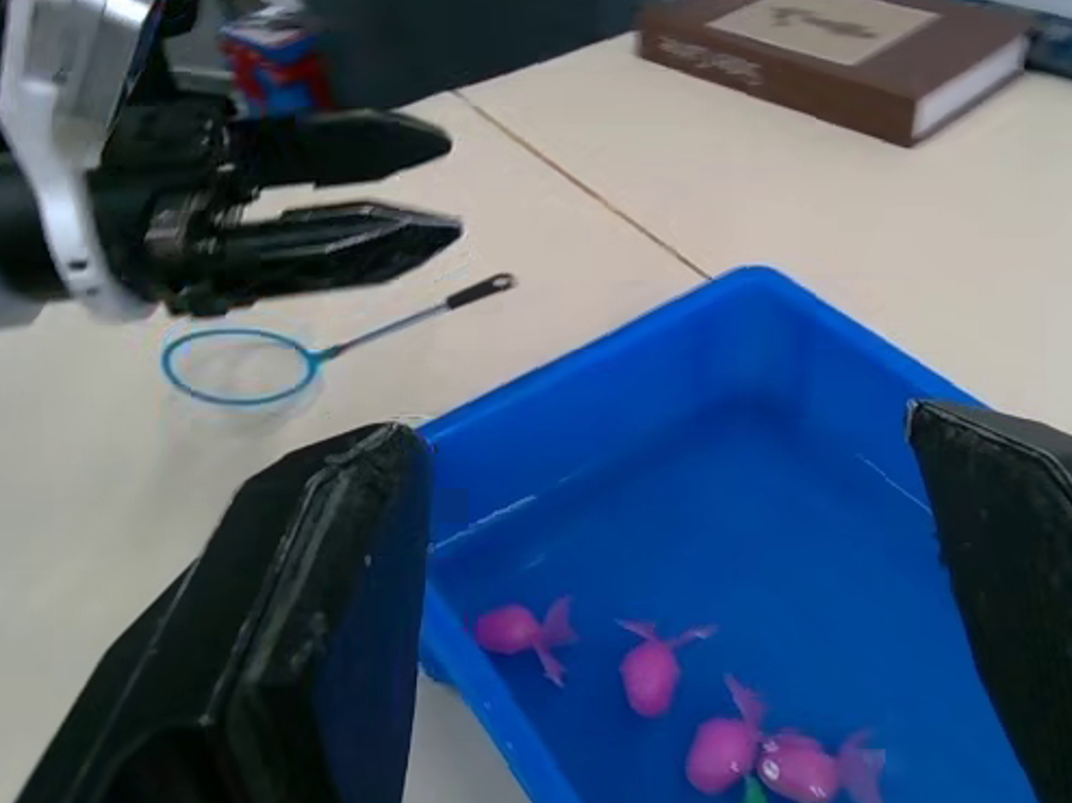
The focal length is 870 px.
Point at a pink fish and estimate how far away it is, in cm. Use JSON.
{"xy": [725, 743], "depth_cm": 26.7}
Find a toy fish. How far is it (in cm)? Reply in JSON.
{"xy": [797, 769], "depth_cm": 25.8}
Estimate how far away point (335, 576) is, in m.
0.065
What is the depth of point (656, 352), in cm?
35.7
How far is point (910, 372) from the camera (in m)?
0.319
